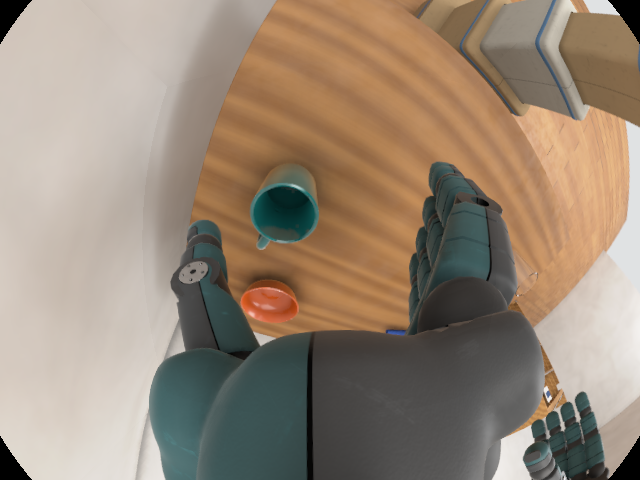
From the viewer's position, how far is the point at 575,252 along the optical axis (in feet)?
5.095

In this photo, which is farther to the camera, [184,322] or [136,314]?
[136,314]

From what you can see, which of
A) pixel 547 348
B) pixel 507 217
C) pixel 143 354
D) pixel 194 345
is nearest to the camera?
pixel 194 345

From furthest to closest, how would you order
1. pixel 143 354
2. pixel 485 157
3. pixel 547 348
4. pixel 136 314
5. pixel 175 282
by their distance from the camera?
1. pixel 547 348
2. pixel 143 354
3. pixel 136 314
4. pixel 485 157
5. pixel 175 282

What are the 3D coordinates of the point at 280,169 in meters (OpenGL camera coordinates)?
(-0.044, 0.079, -0.243)

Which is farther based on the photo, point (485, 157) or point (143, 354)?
point (143, 354)

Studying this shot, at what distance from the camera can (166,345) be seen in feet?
2.311

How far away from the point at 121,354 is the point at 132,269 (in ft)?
0.638

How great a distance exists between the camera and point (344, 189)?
0.950ft

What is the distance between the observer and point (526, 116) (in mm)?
809

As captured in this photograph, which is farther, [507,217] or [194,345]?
[507,217]

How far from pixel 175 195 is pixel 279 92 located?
337mm

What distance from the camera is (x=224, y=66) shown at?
0.312 meters

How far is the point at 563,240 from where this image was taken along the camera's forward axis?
36.5 centimetres

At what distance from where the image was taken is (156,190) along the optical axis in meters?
0.311

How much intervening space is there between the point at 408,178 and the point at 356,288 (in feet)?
0.712

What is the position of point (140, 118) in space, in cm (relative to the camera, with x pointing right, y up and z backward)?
(-21.1, 14.3, -17.9)

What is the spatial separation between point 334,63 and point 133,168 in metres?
0.279

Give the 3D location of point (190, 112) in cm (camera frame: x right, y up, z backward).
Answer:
(-22.2, 21.8, -30.0)

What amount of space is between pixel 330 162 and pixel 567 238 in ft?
2.299

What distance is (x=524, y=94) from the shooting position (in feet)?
1.212

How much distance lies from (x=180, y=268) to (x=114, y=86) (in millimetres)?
191

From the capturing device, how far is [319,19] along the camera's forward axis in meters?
0.162
